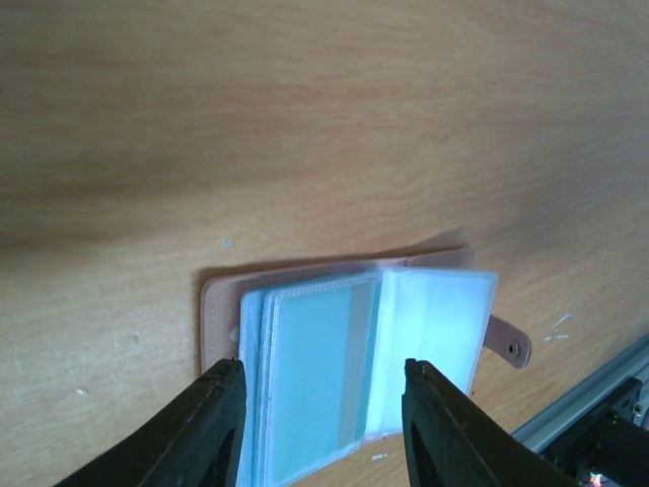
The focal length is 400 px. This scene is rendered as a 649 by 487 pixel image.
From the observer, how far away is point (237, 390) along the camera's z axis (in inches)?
3.76

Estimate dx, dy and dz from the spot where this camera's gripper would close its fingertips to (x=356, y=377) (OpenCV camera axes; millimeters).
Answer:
(16, 31, 90)

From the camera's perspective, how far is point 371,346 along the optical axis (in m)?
0.188

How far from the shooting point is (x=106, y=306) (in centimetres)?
12.9

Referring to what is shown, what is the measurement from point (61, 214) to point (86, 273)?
2.0 centimetres

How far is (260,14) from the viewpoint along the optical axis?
135 mm

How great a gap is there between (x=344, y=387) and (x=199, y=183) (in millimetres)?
111

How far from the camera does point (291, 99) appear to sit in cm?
14.8

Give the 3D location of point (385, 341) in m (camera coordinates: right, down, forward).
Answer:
(0.032, 0.050, 0.196)

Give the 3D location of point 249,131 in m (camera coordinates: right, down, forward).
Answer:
(-0.026, -0.039, 0.142)

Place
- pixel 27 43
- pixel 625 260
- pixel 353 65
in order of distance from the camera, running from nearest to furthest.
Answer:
pixel 27 43 < pixel 353 65 < pixel 625 260

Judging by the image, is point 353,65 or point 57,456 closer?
point 57,456

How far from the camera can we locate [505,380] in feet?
0.970

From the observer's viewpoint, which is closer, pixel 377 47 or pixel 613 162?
pixel 377 47

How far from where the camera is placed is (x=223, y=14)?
128 mm

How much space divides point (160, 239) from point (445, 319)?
0.463ft

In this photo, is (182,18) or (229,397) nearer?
(229,397)

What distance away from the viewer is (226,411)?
86 mm

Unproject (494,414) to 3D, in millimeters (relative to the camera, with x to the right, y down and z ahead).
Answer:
(131, 131, 297)

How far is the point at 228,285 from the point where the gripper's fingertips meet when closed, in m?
0.067

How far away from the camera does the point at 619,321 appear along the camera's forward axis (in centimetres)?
40.4

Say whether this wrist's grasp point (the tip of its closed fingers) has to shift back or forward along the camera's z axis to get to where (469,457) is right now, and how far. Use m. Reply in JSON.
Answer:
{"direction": "back", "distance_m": 0.037}

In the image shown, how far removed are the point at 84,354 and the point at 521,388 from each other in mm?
312

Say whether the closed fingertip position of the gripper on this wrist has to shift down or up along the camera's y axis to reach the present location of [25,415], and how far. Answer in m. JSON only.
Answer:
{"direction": "down", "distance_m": 0.021}

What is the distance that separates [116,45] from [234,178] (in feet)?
0.174

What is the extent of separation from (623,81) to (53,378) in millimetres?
386

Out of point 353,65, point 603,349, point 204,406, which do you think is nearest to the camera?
point 204,406
